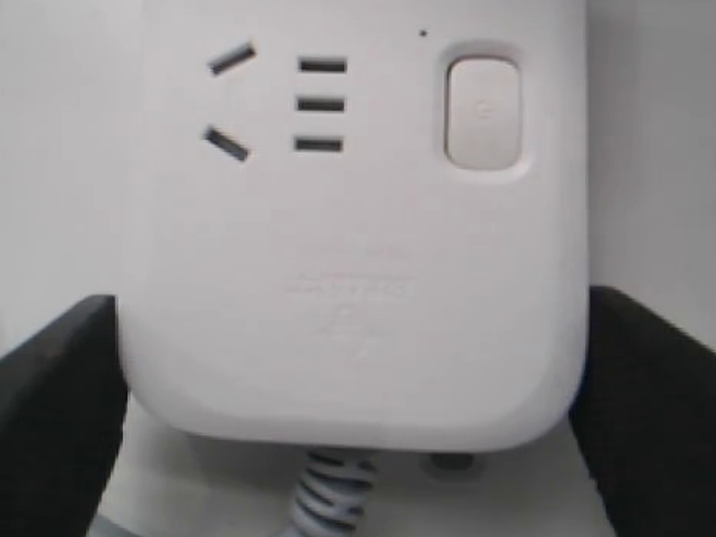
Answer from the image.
Would the gripper have to move left or right to meet the switch located at (483, 85)? Answer: Right
Which horizontal and vertical shift centers the end effector on the power strip located at (355, 233)? Answer: Right: 0.0 cm; up: 2.5 cm
What is the depth gap between the gripper fingertips and the switch located at (483, 85), along the approach direction only? Answer: 1.0 cm
